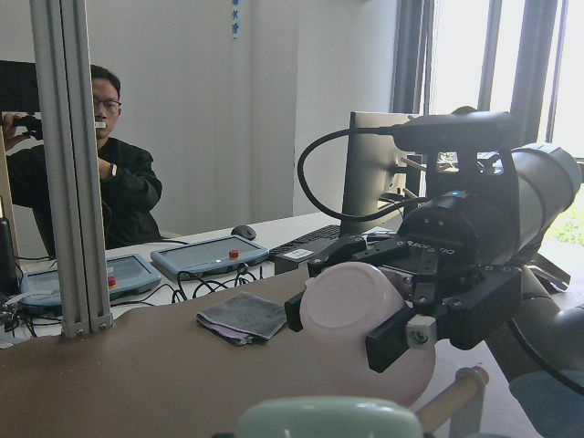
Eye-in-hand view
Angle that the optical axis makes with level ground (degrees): 14
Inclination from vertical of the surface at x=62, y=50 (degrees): 8
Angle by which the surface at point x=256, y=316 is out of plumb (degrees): 89
